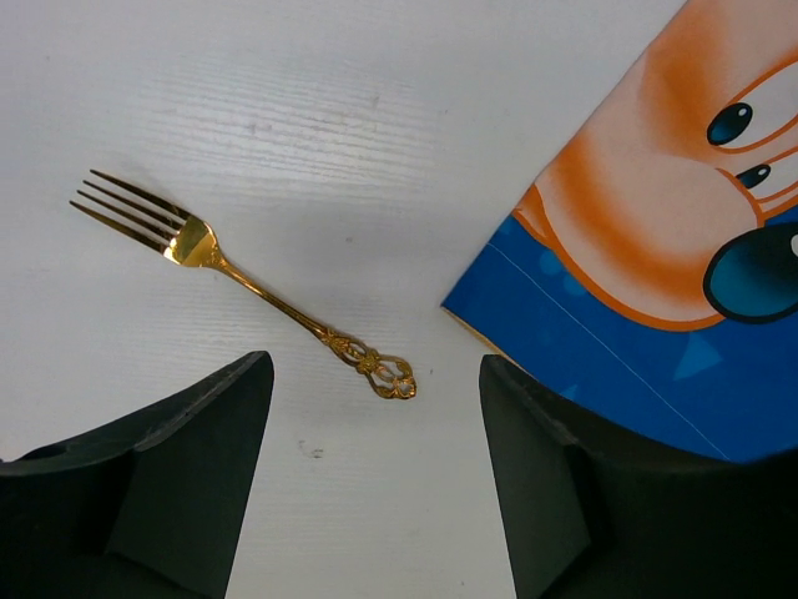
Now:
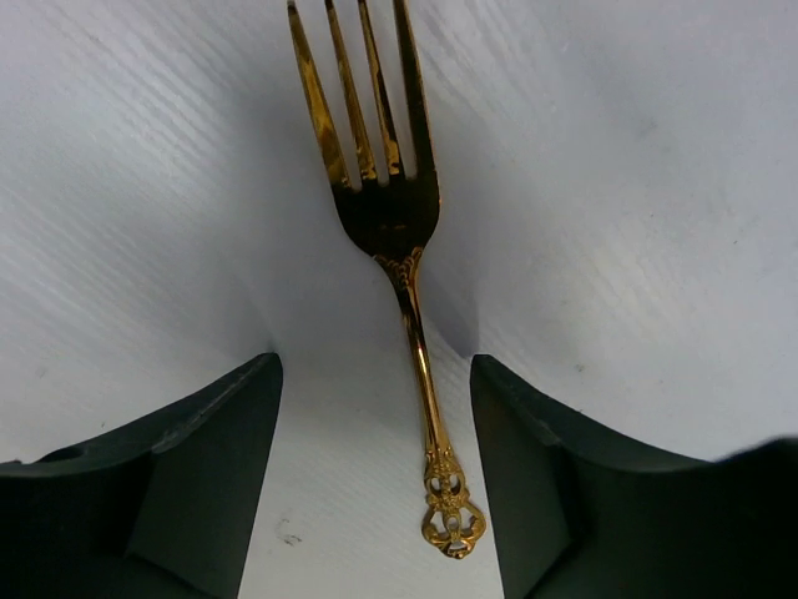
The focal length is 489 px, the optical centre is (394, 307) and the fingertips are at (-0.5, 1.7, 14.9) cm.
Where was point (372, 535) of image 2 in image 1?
[365, 421]
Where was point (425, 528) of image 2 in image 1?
[377, 390]
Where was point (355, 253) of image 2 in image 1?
[195, 271]
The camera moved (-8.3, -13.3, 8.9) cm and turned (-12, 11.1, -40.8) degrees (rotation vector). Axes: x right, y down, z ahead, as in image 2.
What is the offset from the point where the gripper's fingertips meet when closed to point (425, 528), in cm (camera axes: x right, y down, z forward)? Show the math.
Match in image 1: (377, 390)
Lens distortion: small
With the camera's turn undone = (377, 390) rotated by (12, -11.1, 40.8) degrees = (272, 231)
Shift in y = 231 - 528 = -297 px
Pixels from centre = 231 - 307 = -76 px
Depth = (focal length · move down - pixels from centre · move ahead) / shift = (489 · (-13.3) - (-76) · 8.9) / (-297) = (-6503.7 - (-676.4)) / (-297) = -5827.3 / (-297) = 19.6 cm
Right of the camera = (x - centre x) · depth / focal length = (425 - 394) · 19.6 / 489 = 1.2 cm
Down from the camera = (y - centre y) · depth / focal length = (528 - 307) · 19.6 / 489 = 8.9 cm
From the fingertips = (right, down, depth) - fingertips = (1.2, 8.9, 19.6) - (-0.5, 1.7, 14.9) = (1.7, 7.2, 4.7) cm
Between the fingers? no
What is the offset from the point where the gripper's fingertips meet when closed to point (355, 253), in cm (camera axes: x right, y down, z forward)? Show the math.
Match in image 1: (195, 271)
Lens distortion: small
With the camera's turn undone = (195, 271) rotated by (12, -11.1, 40.8) degrees = (189, -17)
Shift in y = -17 - 253 = -270 px
Pixels from centre = -17 - 307 = -324 px
Depth = (focal length · move down - pixels from centre · move ahead) / shift = (489 · (-13.3) - (-324) · 8.9) / (-270) = (-6503.7 - (-2883.6)) / (-270) = -3620.1 / (-270) = 13.4 cm
Right of the camera = (x - centre x) · depth / focal length = (355 - 394) · 13.4 / 489 = -1.1 cm
Down from the camera = (y - centre y) · depth / focal length = (253 - 307) · 13.4 / 489 = -1.5 cm
From the fingertips = (right, down, depth) - fingertips = (-1.1, -1.5, 13.4) - (-0.5, 1.7, 14.9) = (-0.6, -3.2, -1.5) cm
Between the fingers? no
